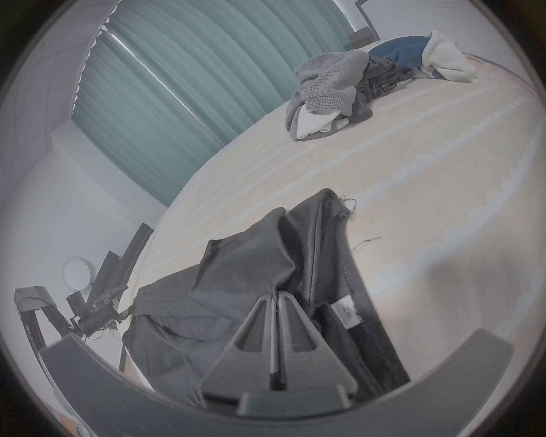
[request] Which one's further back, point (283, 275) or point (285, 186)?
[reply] point (285, 186)
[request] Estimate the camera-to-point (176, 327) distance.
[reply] approx. 15.8 centimetres
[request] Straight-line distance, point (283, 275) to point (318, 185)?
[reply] approx. 11.7 centimetres
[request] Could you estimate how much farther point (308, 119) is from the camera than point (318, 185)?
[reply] approx. 6.3 centimetres
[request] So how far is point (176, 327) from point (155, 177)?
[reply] approx. 237.3 centimetres
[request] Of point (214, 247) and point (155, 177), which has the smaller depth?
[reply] point (214, 247)
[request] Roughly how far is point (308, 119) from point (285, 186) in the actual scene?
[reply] approx. 14.2 centimetres
